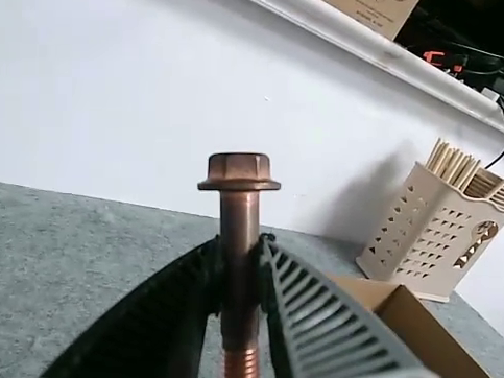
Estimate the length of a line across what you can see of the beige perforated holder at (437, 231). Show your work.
Actual size ≈ 14.4 cm
Edges: (388, 208), (473, 263)
Size in the image = sqrt((473 - 388)^2 + (263 - 208)^2) = 101 px
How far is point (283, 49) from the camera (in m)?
0.490
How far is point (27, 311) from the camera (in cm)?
31.6
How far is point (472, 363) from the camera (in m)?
0.436
